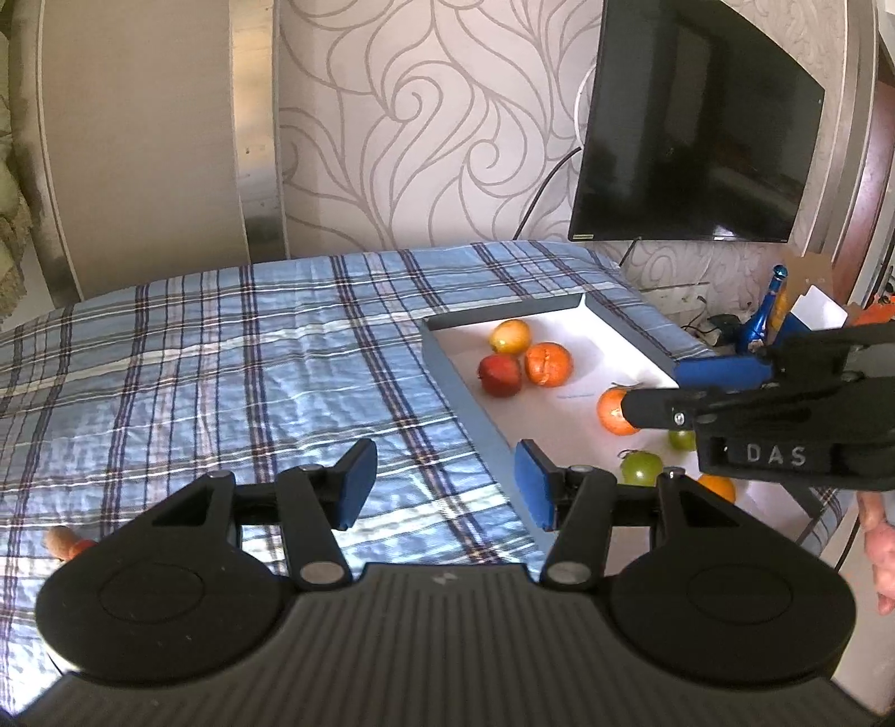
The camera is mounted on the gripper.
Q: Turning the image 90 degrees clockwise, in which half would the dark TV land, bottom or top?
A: Bottom.
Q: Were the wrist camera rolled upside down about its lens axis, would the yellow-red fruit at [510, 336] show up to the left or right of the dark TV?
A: Right.
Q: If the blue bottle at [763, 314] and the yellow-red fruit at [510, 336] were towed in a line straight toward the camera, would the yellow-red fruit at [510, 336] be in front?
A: Yes.
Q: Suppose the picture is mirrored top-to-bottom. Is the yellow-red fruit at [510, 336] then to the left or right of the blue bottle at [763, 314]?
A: Left.
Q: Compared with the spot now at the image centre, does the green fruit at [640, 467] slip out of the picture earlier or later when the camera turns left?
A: Earlier.
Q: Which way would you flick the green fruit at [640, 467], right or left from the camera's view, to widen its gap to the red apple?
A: Right.
